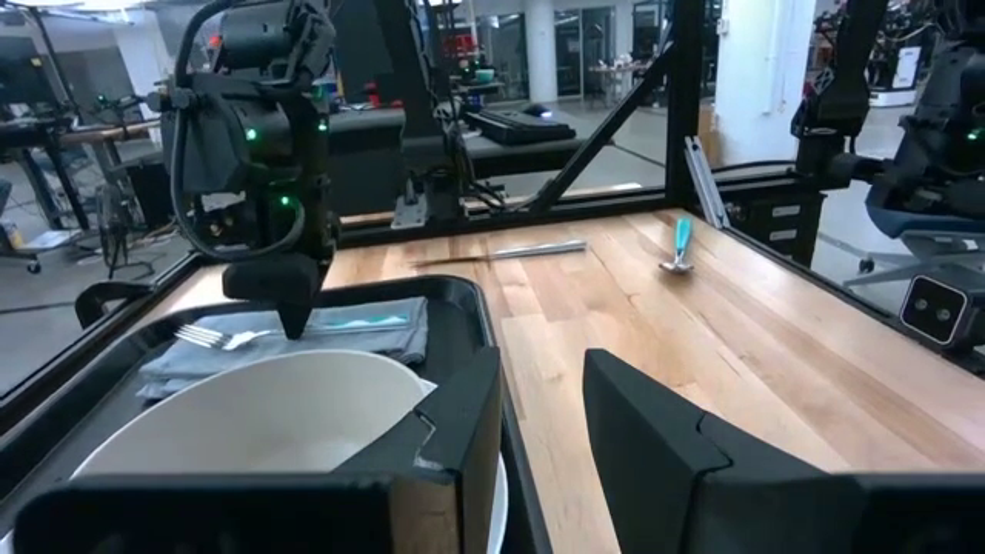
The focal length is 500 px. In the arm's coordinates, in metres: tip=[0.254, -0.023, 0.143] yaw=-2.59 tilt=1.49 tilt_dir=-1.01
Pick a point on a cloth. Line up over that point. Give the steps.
Cloth: at (388, 333)
Going straight down, the gripper lands: below the image
Offset right in the image ~ -0.127 m
Offset up in the image ~ 0.312 m
Image right, in the arm's axes = (cos(yaw), sin(yaw)) = (cos(-2.59), sin(-2.59)) = (-0.852, -0.524)
Image up, in the arm's axes = (-sin(yaw), cos(yaw)) = (0.524, -0.852)
Move = offset right * image right + offset up * image up = -0.127 * (-0.852, -0.524) + 0.312 * (0.524, -0.852) = (0.272, -0.199) m
Target = tip + move = (0.254, -0.023) + (0.272, -0.199) = (0.526, -0.222) m
Length of the move = sqrt(0.272**2 + (-0.199)**2) = 0.337 m
Lined up before the move (within 0.02 m)? 0.337 >= 0.02, so no
